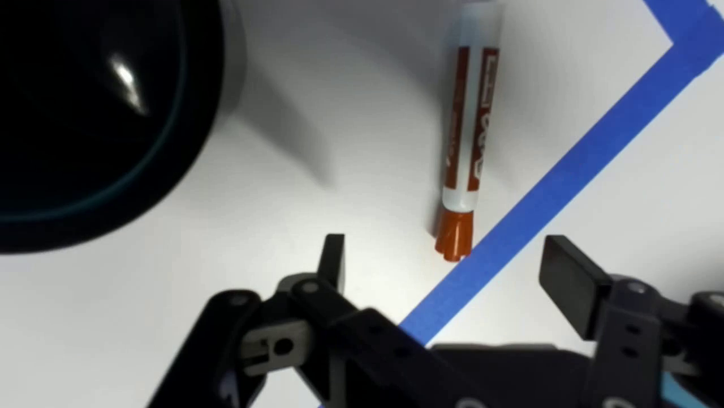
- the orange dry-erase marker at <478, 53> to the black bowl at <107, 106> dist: 15.5 cm.
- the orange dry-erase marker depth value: 18.5 cm.
